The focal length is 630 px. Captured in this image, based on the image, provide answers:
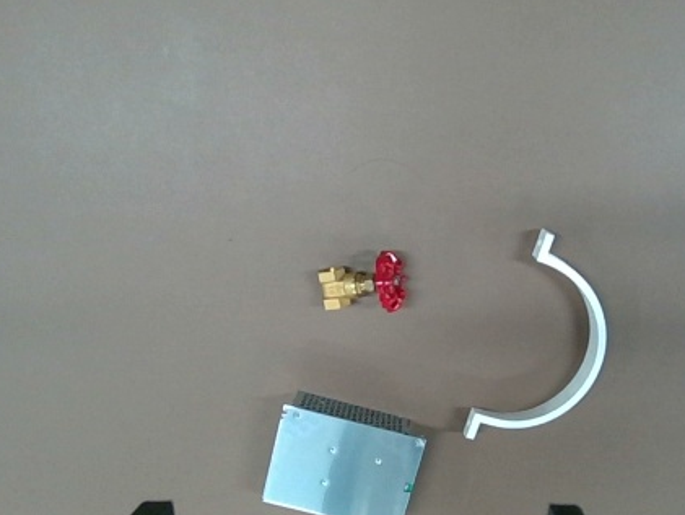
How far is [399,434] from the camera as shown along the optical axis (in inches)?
21.55

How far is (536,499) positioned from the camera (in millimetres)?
584

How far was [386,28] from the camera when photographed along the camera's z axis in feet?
1.75

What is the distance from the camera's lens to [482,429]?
0.58 metres

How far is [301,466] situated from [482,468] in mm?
173

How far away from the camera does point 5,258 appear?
596mm

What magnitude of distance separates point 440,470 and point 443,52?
37.9 centimetres

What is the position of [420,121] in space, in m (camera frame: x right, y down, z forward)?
(0.067, -0.115, 0.543)

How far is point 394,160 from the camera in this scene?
550 millimetres

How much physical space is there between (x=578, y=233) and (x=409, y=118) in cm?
17.9

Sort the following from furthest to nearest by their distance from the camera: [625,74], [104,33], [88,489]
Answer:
1. [88,489]
2. [104,33]
3. [625,74]

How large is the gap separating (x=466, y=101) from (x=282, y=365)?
11.30 inches

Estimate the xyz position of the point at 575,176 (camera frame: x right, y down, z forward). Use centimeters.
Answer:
(20.2, -7.0, 53.7)

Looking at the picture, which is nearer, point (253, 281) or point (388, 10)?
point (388, 10)

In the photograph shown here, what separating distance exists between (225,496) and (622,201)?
0.46 m

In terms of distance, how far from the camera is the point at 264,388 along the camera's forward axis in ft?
1.95

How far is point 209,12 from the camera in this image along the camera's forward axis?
0.55 m

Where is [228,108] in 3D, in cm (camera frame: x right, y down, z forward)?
(-9.6, -12.6, 55.7)

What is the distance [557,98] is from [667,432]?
0.33m

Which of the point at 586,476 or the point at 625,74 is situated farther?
the point at 586,476

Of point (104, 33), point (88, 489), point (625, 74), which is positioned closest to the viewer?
point (625, 74)

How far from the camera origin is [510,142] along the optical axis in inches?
21.18

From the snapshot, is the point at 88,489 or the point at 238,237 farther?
the point at 88,489
